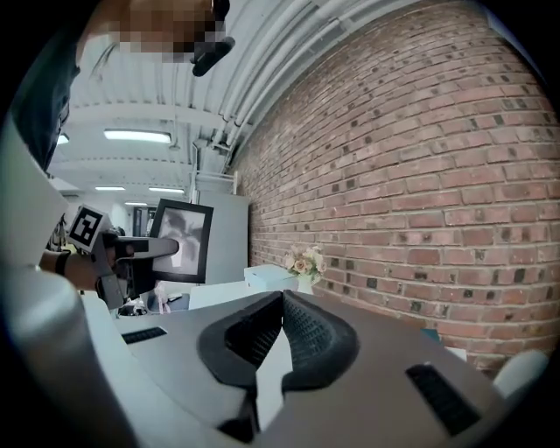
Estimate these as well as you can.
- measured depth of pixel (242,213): 1.39 m.
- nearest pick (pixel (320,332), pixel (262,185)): Pixel (320,332).
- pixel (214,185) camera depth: 1.92 m.
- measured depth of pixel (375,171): 0.45 m.
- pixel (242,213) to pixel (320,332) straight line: 1.41 m.
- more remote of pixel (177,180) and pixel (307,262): Pixel (177,180).
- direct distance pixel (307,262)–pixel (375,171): 0.46 m.
